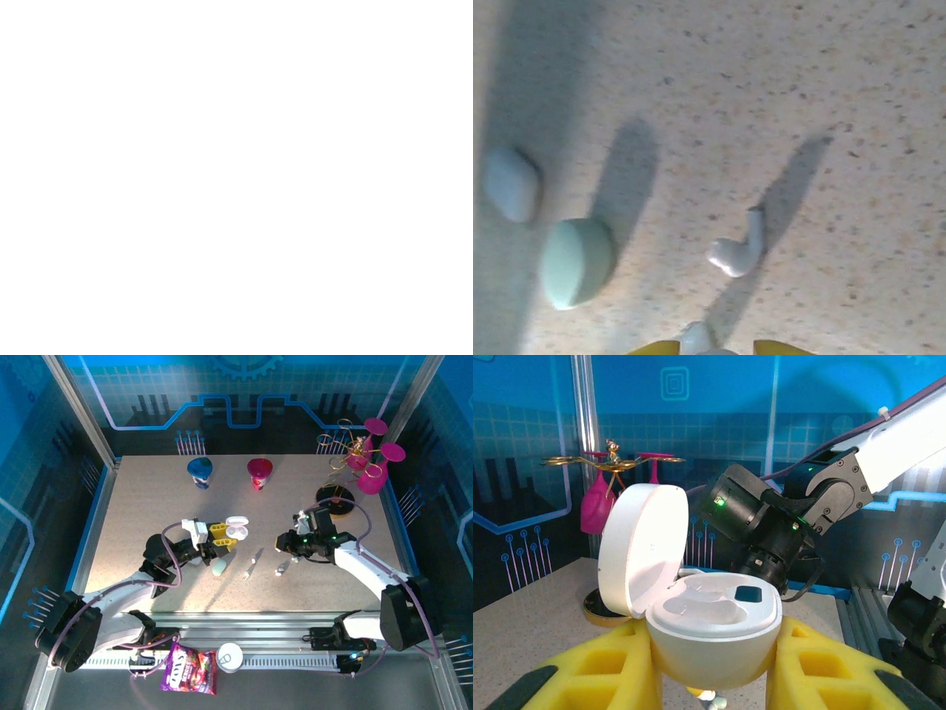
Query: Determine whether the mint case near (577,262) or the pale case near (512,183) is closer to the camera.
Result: The mint case.
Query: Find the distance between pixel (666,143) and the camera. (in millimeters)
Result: 250 mm.
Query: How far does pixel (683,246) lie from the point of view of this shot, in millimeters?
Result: 245 mm.
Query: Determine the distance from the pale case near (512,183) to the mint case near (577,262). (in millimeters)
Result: 100 mm.
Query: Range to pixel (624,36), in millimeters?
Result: 269 mm.
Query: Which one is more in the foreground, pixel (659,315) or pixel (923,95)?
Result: Pixel (923,95).
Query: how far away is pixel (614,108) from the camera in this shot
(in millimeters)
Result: 279 mm.
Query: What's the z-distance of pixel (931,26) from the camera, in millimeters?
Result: 158 mm.
